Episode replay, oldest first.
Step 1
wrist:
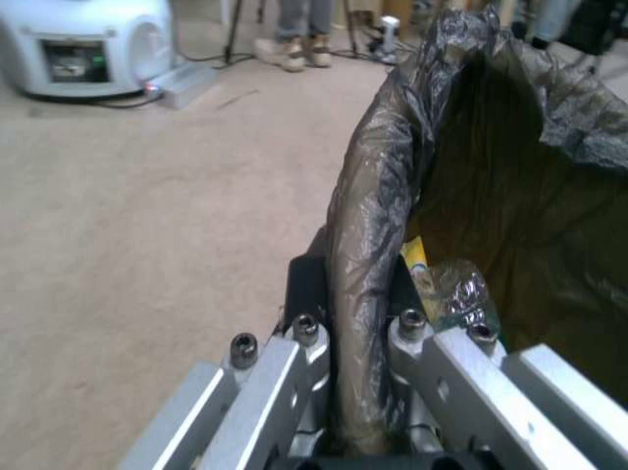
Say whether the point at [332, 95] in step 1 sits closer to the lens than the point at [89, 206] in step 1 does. No.
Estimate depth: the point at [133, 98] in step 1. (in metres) 1.025
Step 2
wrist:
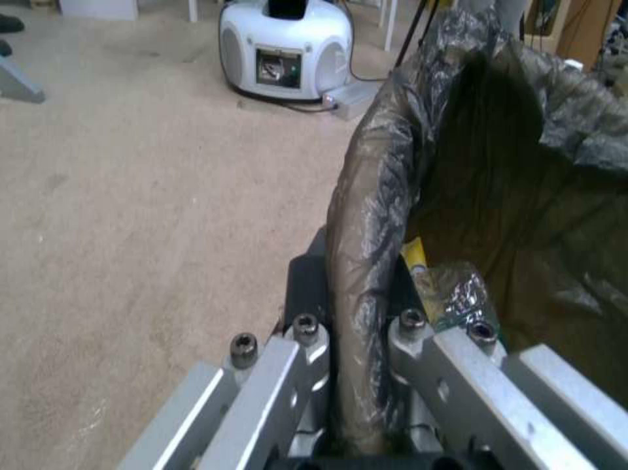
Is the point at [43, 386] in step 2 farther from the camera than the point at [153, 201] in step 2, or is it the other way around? point at [153, 201] in step 2
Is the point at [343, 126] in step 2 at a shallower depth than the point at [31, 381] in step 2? No.
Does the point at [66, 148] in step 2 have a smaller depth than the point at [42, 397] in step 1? No.
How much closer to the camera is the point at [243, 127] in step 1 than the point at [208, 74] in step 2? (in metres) 0.260
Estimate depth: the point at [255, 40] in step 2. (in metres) 1.048
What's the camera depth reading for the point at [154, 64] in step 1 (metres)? 1.024
